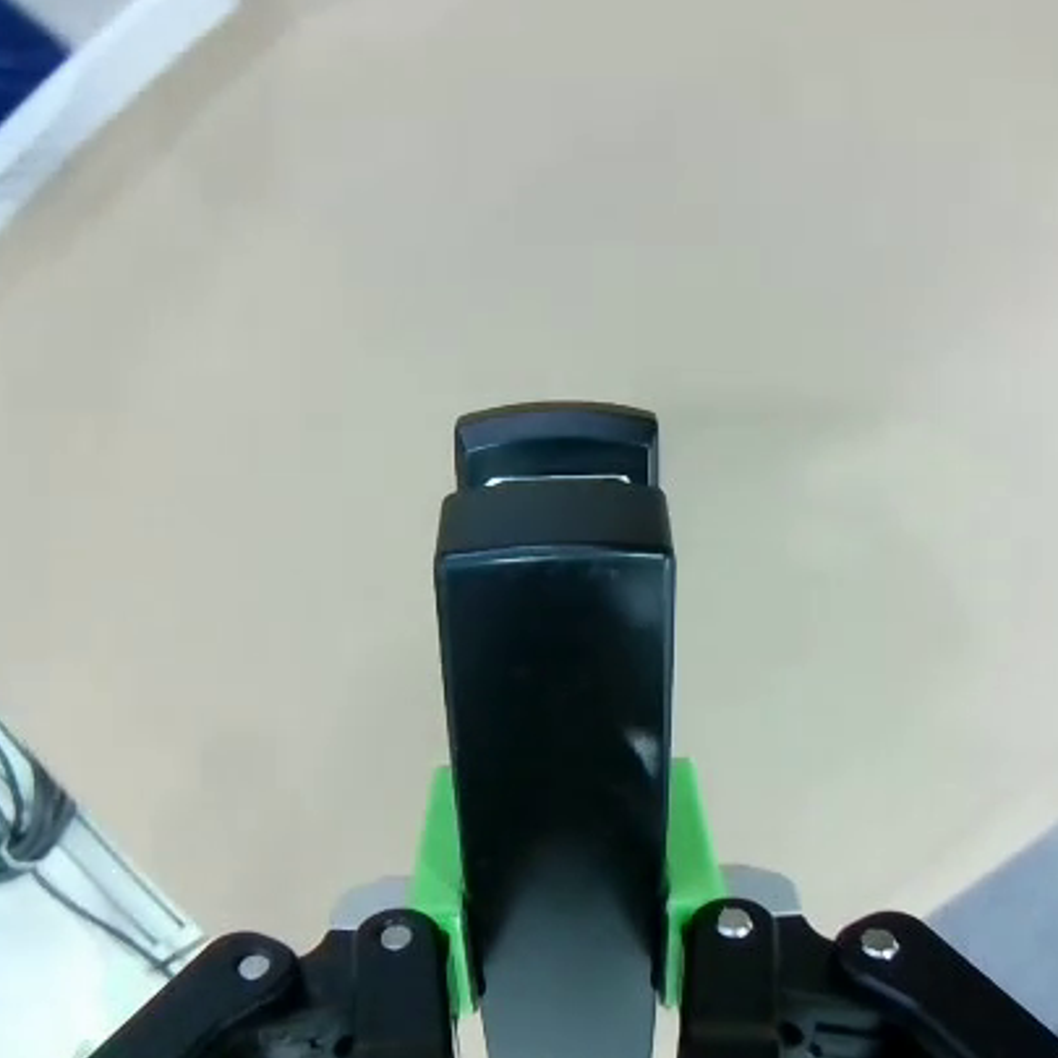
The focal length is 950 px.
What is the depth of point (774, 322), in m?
0.348
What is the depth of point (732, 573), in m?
0.375
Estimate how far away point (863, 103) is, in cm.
32.5
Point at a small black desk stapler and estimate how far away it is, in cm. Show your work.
Pixel: (552, 696)
Edges: (450, 752), (670, 752)
Size in pixels = 670 - 450 = 220 px
Physical size ≈ 2.5 cm
Depth = focal length · physical size / size in pixels = 950 · 2.5 / 220 = 10.8 cm
